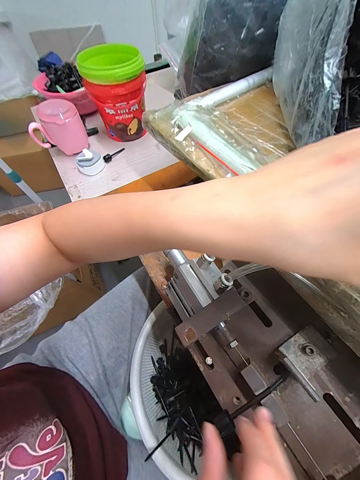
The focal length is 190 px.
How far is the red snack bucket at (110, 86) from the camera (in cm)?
46.2
